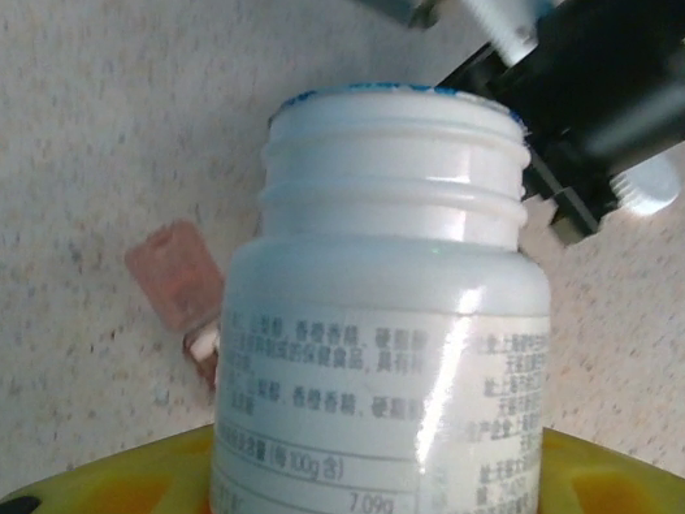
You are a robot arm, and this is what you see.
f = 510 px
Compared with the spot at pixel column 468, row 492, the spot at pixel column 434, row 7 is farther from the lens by 12 cm.
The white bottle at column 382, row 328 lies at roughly 5 cm from the camera.
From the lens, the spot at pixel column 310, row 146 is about 6 cm away.
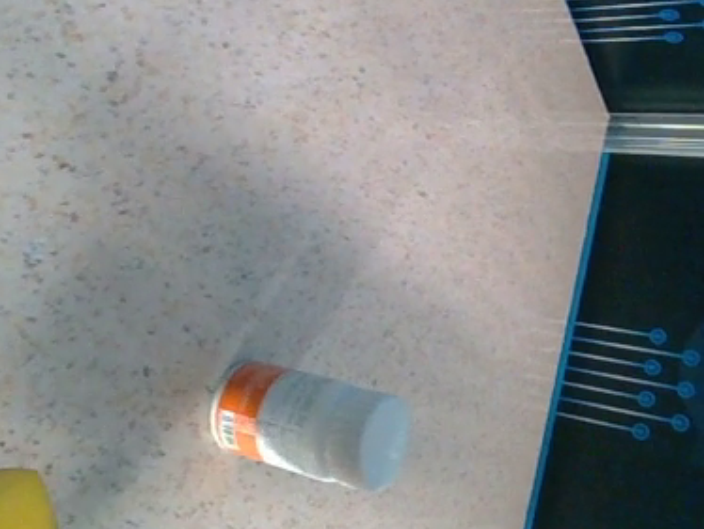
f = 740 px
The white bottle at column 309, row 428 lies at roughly 31 cm from the camera.
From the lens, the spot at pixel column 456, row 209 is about 54 cm away.
